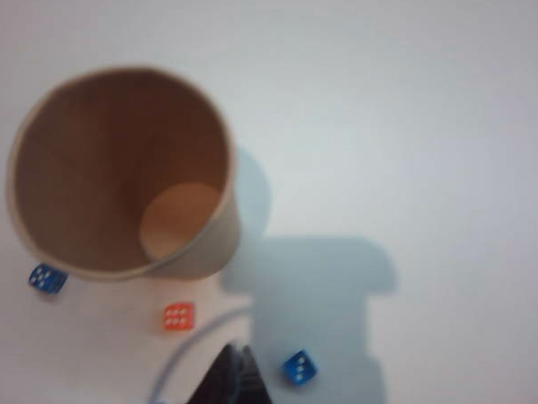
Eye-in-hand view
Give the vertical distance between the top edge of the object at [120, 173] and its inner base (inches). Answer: 4 inches
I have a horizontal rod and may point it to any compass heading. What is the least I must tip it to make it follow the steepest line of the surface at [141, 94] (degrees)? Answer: 80°
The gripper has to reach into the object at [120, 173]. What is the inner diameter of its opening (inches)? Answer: 3 inches
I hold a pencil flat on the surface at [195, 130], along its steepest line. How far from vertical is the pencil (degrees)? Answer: 5°
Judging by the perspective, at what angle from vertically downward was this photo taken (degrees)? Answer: 19°
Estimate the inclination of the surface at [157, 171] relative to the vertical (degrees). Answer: 5°
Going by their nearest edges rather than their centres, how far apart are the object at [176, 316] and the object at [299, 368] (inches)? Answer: 2 inches
